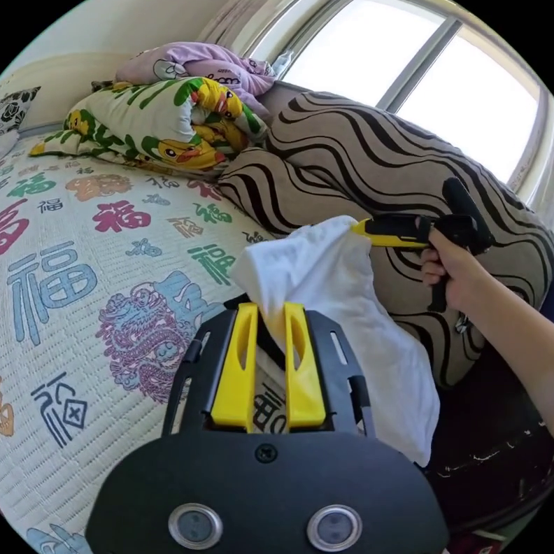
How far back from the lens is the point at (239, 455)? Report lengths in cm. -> 3.9 cm
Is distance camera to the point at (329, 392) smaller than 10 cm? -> yes
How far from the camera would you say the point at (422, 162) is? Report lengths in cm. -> 37.0 cm
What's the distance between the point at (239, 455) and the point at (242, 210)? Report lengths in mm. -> 621 mm
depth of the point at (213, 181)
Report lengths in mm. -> 677 mm
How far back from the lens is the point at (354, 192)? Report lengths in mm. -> 482 mm
